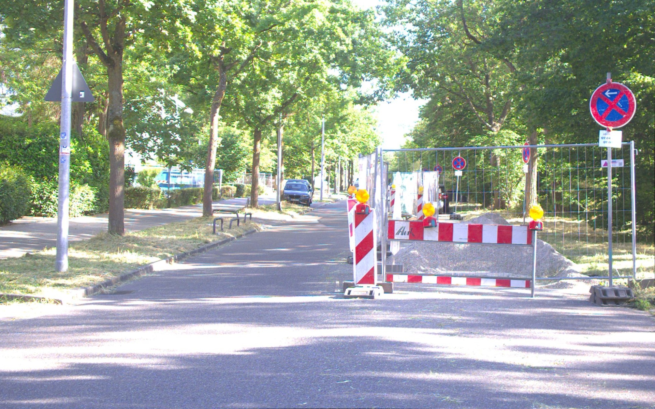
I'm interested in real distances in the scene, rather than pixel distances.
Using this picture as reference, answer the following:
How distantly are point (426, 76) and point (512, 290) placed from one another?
36.9 meters

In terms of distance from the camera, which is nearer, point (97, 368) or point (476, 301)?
point (97, 368)

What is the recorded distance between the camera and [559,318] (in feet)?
44.7

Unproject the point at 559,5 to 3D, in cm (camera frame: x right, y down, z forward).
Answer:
(463, -382, 2306)

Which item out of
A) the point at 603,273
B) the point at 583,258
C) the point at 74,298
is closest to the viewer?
the point at 74,298

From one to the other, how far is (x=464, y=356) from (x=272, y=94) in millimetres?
37408

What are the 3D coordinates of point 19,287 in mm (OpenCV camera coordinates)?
(-4232, 1202, 16167)

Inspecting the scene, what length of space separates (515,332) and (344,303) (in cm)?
333

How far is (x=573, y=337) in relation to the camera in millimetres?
11880

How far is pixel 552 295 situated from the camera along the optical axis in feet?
54.1

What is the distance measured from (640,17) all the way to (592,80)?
6070 mm

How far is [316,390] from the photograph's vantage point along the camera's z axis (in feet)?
28.2

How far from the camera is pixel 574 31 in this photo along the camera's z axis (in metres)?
22.8

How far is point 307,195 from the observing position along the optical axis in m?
68.9

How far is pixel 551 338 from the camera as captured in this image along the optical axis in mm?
11789

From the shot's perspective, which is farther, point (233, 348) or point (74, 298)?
point (74, 298)

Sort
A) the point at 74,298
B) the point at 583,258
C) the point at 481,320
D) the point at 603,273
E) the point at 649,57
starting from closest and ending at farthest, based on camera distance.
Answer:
the point at 481,320 → the point at 74,298 → the point at 603,273 → the point at 583,258 → the point at 649,57

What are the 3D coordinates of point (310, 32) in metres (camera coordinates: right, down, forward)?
(-0.48, -5.42, 37.94)

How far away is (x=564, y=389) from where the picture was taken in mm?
8788

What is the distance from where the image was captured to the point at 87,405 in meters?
8.01

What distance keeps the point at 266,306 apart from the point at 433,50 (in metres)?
40.9

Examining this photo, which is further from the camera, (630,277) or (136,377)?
(630,277)

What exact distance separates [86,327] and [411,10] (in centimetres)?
4183
